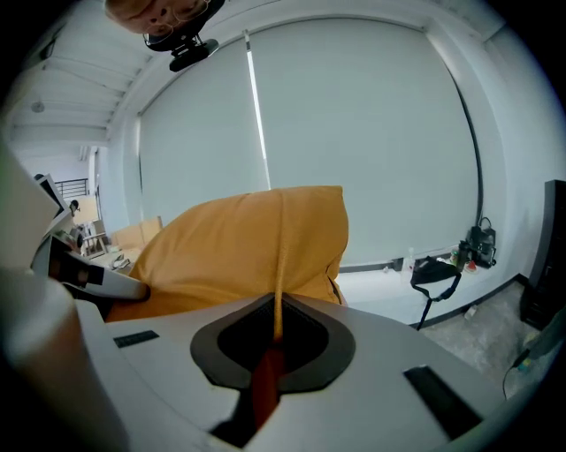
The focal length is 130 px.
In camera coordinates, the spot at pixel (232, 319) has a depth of 6.3 centimetres.
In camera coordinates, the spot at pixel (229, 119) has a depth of 76.5 centimetres.
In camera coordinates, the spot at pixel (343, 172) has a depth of 68.1 centimetres.
